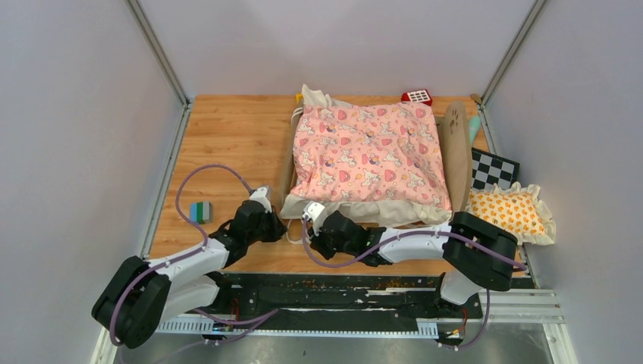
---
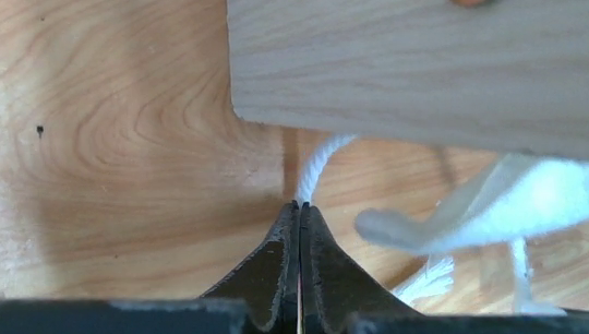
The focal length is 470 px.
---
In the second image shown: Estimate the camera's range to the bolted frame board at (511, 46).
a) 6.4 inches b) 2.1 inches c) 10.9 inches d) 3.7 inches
b

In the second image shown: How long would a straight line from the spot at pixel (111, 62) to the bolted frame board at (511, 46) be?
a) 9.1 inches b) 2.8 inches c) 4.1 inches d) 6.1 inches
c

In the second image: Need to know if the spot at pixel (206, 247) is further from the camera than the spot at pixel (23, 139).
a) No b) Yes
b

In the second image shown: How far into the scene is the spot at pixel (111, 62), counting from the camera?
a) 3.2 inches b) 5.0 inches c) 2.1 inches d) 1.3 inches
b

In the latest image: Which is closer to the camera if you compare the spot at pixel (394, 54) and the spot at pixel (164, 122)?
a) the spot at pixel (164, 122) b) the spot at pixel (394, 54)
b

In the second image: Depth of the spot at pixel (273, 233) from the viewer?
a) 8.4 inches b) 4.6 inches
b

